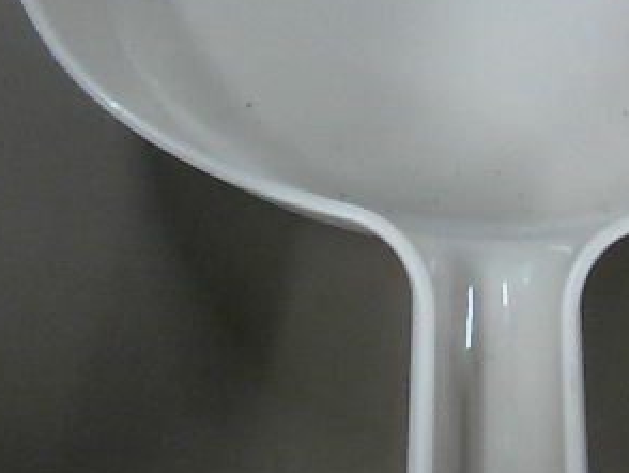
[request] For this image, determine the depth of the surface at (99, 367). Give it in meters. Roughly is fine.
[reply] 0.24
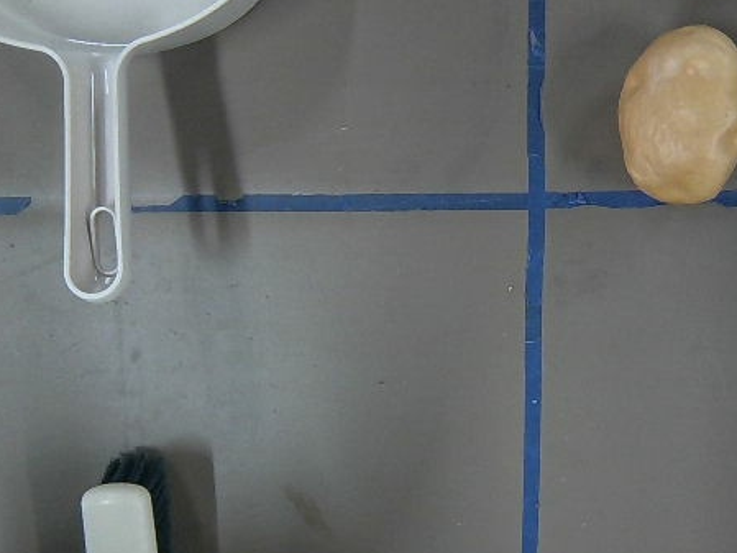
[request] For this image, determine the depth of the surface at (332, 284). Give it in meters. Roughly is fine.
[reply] 0.46
